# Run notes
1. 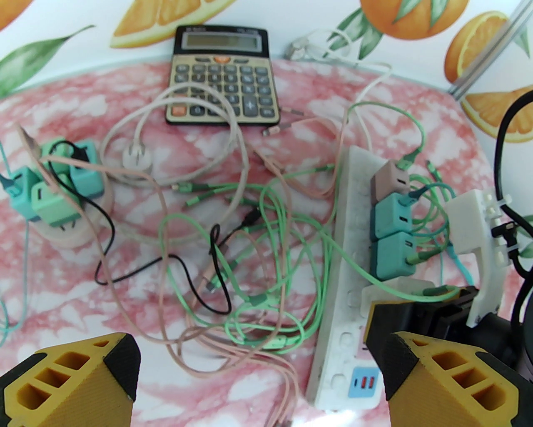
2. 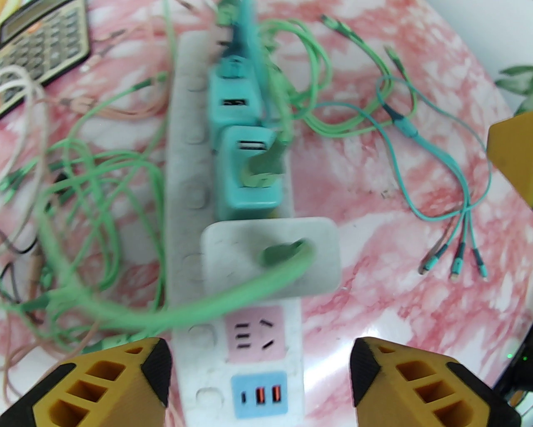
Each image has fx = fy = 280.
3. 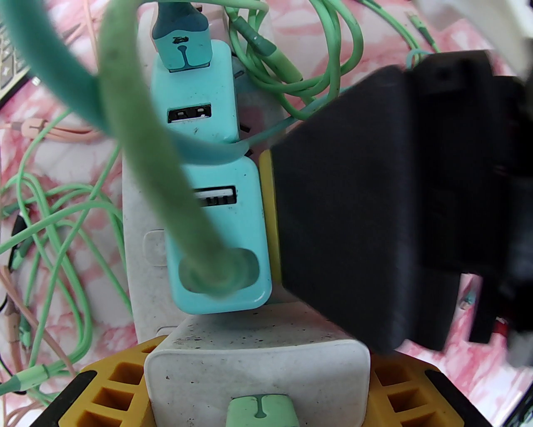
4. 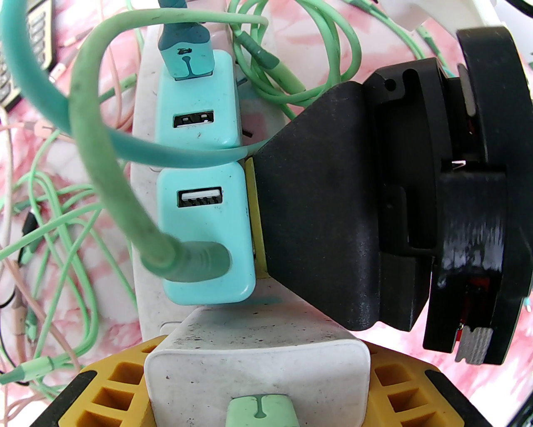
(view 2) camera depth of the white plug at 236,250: 4.2 inches
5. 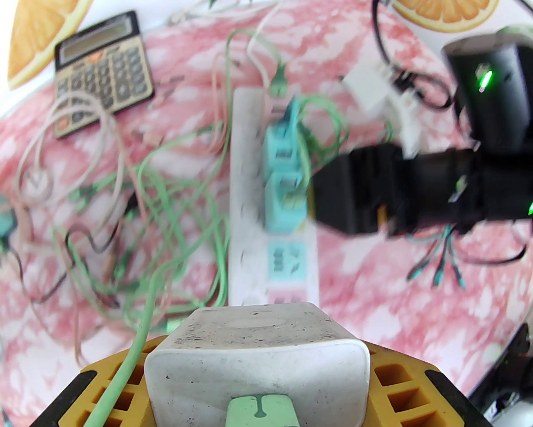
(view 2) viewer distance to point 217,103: 5.1 inches
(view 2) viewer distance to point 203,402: 5.5 inches
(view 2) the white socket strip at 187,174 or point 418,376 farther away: The white socket strip at 187,174
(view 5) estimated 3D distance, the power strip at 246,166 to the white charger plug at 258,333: 8.1 inches
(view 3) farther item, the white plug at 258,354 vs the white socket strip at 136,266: The white socket strip
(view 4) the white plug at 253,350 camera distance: 2.2 inches
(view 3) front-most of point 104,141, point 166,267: Point 166,267
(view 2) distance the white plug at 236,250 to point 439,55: 14.9 inches
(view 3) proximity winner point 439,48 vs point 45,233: Point 45,233
